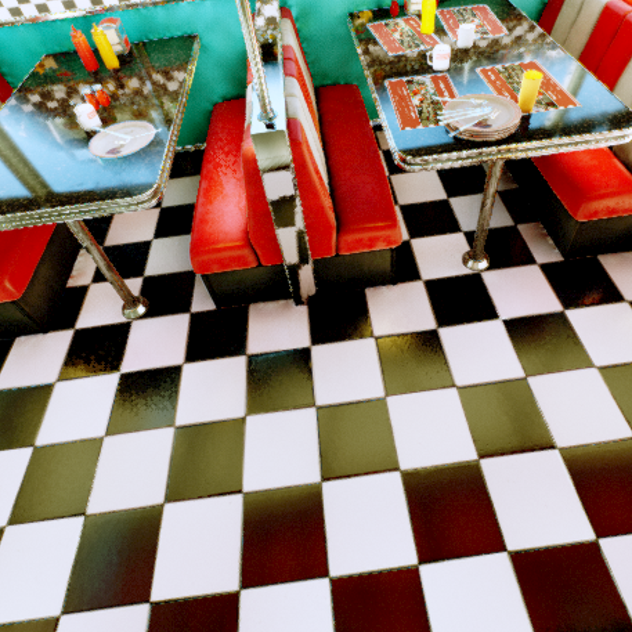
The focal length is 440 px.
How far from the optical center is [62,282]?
2.79 m

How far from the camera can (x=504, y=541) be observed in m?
1.74

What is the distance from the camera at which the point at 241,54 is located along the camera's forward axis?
289 centimetres

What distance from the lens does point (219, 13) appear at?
267cm

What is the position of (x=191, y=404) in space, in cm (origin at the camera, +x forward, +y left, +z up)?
(224, 60, -41)

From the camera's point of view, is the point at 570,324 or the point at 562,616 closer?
the point at 562,616

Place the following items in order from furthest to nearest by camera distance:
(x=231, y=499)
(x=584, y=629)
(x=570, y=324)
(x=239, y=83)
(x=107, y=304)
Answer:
(x=239, y=83), (x=107, y=304), (x=570, y=324), (x=231, y=499), (x=584, y=629)

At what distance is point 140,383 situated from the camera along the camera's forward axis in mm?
2341

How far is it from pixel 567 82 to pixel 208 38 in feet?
7.30

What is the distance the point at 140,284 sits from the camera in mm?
2752

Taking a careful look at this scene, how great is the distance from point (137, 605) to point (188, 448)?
1.86 feet

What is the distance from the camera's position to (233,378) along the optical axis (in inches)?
90.1

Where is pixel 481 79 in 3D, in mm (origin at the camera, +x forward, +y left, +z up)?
(2008, -810, 1155)

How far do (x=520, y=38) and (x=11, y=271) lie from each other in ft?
9.75

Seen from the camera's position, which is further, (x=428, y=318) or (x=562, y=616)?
(x=428, y=318)

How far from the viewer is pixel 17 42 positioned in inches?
108

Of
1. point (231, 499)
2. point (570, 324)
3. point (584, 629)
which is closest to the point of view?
point (584, 629)

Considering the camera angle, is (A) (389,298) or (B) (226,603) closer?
(B) (226,603)

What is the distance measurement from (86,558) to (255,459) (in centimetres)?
73

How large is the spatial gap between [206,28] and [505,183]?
2.24 m

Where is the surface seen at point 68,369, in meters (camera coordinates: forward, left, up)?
(2.45, 1.30, -0.27)

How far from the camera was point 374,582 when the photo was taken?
1723mm

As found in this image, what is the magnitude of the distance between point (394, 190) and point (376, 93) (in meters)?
1.00
